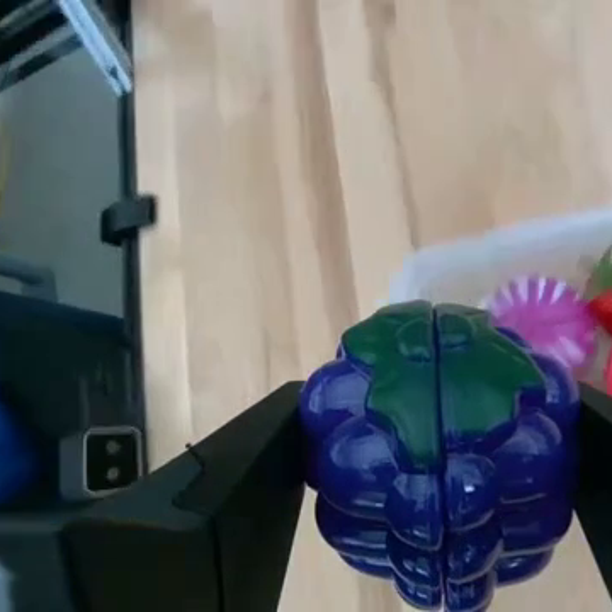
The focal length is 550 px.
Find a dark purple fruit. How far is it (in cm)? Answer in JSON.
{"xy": [439, 451], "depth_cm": 7.7}
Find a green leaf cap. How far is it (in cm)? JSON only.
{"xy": [437, 374], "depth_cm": 8.3}
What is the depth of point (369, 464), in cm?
8.0
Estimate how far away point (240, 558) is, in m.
0.066
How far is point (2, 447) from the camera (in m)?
0.742
